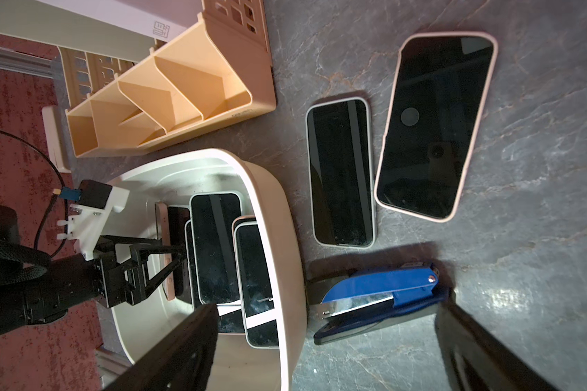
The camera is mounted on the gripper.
How much further along its pointing direction must the tool tip go to reach the level of the phone at <445, 61>?
1: 112mm 2: 49mm 3: 169mm 4: 74mm
3
Work out how much the end effector should move sideways and vertically to point at the phone at <445, 61>.
1: 105mm left, 86mm up 2: 105mm right, 86mm down 3: 105mm right, 86mm up 4: 105mm left, 86mm down
3
